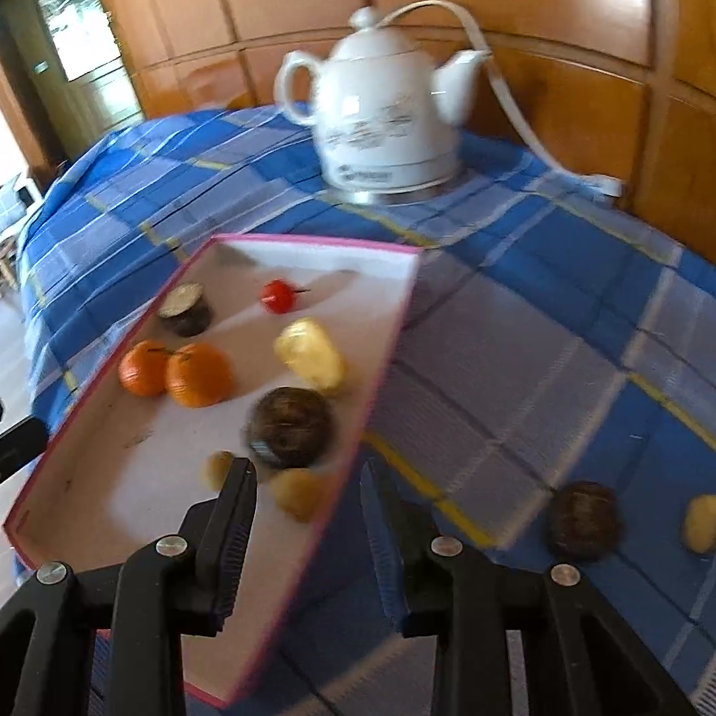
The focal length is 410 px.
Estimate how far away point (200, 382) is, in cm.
24.2
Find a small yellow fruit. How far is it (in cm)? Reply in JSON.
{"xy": [296, 488], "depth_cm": 18.7}
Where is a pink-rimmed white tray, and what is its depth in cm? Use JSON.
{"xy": [117, 478], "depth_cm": 23.8}
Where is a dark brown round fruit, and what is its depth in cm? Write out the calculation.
Position in the image: (292, 422)
Edge pixels: (247, 427), (333, 427)
Apparent span = 333 - 247 = 86 px
True span ≈ 4.6 cm
Depth = focal length * true span / apparent span = 410 * 4.6 / 86 = 21.9 cm
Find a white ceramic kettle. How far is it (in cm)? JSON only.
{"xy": [384, 116], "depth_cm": 31.1}
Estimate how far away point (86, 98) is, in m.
3.044
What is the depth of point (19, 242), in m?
0.651
